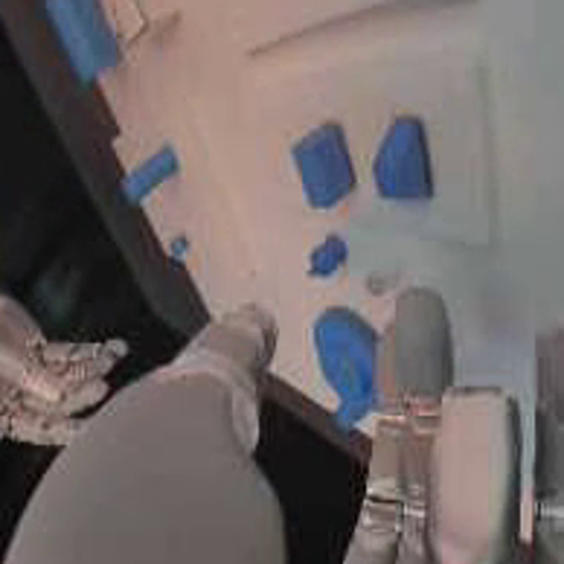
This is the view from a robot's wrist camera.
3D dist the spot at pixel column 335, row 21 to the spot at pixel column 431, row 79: 4 centimetres
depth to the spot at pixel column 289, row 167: 20 centimetres
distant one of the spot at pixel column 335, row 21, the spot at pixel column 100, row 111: The spot at pixel column 100, row 111
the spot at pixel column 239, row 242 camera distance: 28 centimetres
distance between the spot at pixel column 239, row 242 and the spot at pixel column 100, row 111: 22 centimetres
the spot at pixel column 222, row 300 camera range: 39 centimetres
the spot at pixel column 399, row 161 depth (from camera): 12 centimetres
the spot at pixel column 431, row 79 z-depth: 11 centimetres
